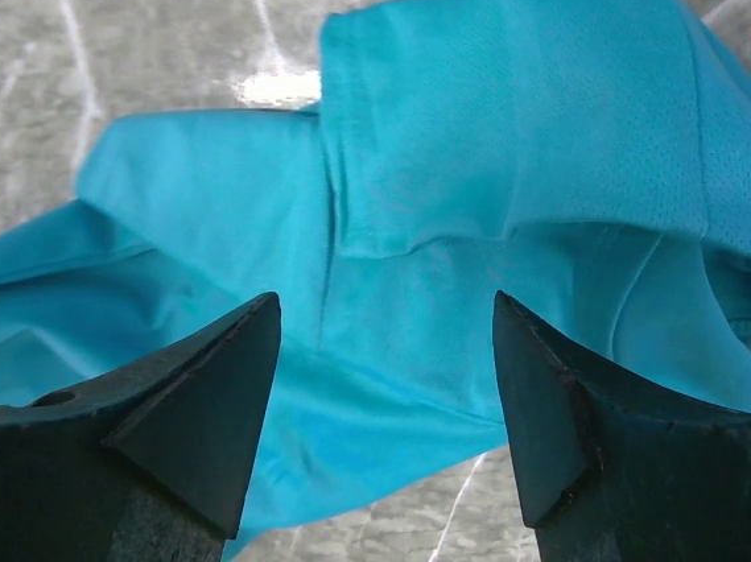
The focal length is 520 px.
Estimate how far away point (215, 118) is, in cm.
22.3
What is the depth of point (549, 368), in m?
0.091
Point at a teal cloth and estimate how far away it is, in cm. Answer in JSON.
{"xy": [555, 143], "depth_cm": 14.4}
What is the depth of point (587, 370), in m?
0.090
